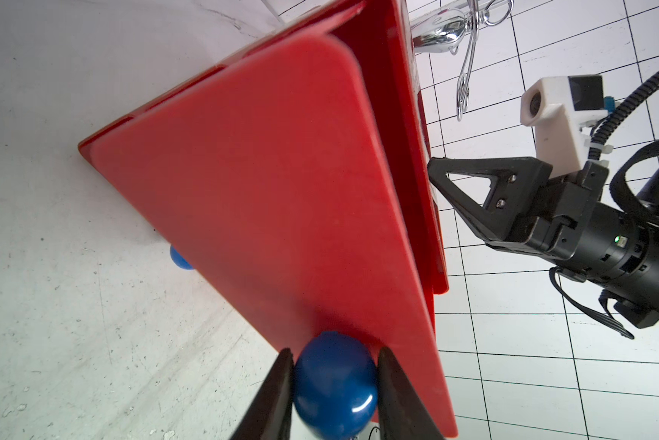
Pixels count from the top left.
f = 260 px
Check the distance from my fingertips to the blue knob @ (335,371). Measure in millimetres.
13 millimetres
